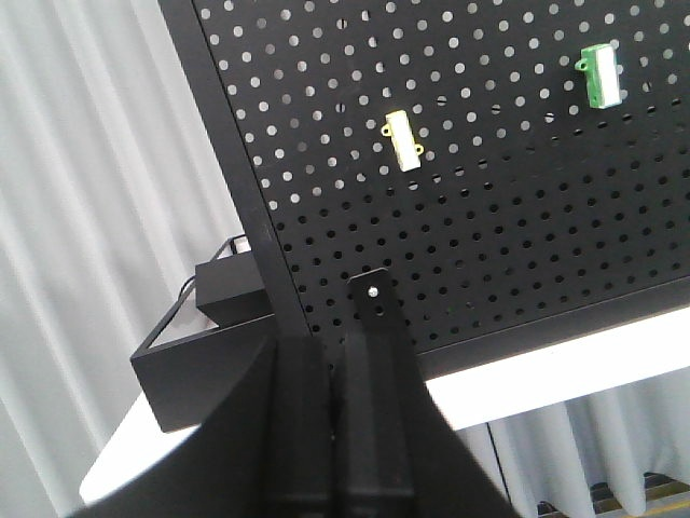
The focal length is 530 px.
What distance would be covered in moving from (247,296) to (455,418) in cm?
18.0

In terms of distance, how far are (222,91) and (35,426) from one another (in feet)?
3.885

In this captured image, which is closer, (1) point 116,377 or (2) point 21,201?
(2) point 21,201

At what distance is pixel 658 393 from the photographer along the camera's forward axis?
1.184 meters

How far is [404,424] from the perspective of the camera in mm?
81

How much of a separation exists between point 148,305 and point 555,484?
1.001m

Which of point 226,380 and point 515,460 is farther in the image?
point 515,460

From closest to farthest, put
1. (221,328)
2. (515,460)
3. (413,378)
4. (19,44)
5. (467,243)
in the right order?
(413,378) < (467,243) < (221,328) < (19,44) < (515,460)

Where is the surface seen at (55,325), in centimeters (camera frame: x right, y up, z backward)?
(-60.3, -19.3, -116.5)

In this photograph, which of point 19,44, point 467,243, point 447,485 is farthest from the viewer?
point 19,44

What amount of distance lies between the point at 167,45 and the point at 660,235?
1.048 metres

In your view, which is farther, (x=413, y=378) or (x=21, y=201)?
(x=21, y=201)

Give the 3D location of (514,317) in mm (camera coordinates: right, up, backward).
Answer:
(130, -58, -385)

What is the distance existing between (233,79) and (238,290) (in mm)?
167

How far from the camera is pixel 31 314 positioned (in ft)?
3.814

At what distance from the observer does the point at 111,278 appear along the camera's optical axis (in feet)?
3.677

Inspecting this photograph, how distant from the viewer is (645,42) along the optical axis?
1.114ft

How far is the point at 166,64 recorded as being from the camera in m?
1.148

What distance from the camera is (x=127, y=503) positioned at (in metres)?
0.060

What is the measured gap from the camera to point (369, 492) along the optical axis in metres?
0.068

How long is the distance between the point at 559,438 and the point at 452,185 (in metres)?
1.025

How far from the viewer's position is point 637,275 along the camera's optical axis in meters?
0.378

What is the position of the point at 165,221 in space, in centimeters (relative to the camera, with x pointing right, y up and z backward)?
(-35.0, 3.0, -111.1)
